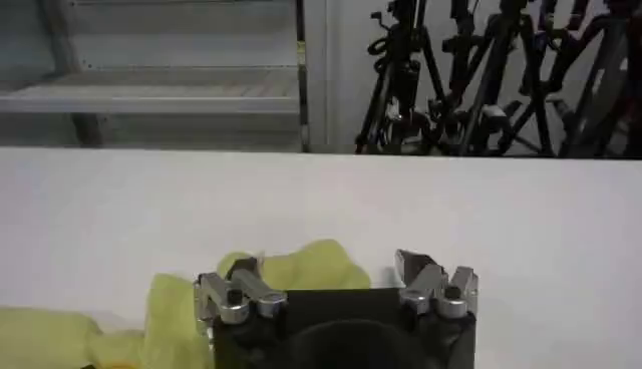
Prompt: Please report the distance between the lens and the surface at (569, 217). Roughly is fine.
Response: The surface at (569, 217) sits about 0.28 metres away.

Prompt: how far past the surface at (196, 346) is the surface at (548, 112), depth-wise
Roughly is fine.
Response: 1.01 metres, approximately.

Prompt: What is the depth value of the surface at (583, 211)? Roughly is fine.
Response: It's roughly 0.29 metres from the lens.

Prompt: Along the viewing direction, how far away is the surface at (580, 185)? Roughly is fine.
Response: I'd estimate 0.33 metres.

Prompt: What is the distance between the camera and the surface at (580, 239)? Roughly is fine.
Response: About 0.26 metres from the camera.

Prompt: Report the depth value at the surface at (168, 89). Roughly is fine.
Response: The depth is 0.93 metres.

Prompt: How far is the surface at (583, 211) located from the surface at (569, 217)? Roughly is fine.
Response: roughly 0.02 metres

